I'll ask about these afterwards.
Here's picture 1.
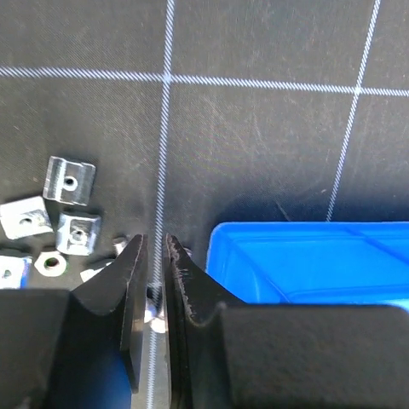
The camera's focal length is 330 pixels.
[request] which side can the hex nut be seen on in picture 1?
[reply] left
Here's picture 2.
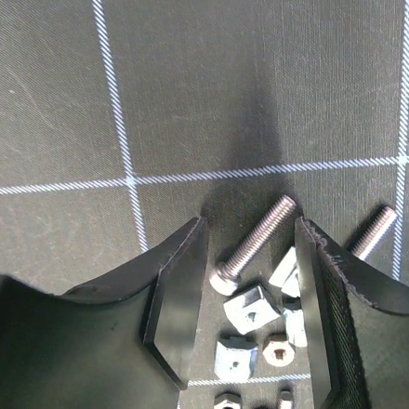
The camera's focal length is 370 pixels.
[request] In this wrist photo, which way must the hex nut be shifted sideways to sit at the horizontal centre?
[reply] left
